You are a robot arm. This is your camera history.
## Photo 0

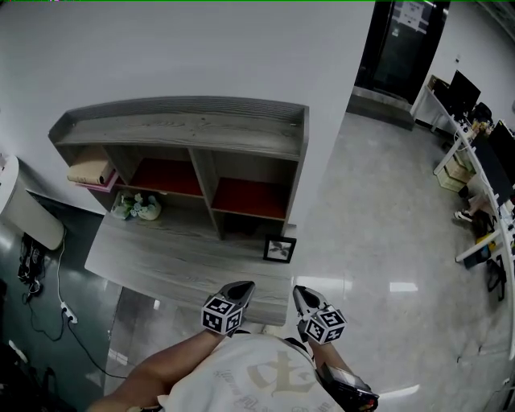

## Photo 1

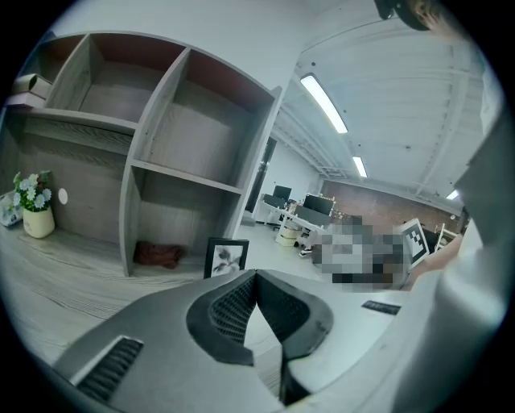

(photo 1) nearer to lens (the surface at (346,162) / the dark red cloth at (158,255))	the dark red cloth at (158,255)
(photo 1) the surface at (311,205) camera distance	2.4 m
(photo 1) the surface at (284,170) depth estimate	4.0 m
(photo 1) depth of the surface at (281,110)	2.3 m
